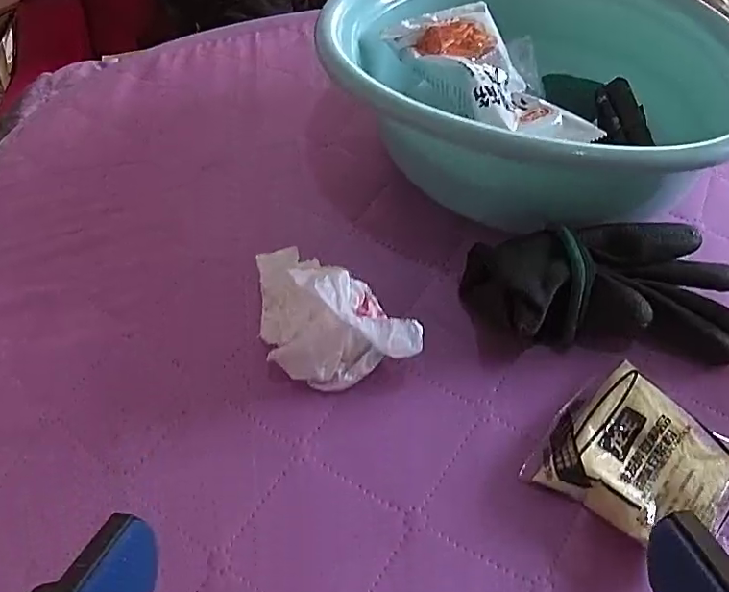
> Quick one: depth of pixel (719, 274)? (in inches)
roughly 10.6 in
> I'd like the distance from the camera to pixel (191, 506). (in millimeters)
roughly 237 mm
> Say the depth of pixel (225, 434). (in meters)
roughly 0.258 m
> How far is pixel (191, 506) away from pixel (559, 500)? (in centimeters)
roughly 15.9 cm
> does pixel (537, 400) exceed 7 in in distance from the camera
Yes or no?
yes
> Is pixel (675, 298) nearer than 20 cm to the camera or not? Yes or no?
no
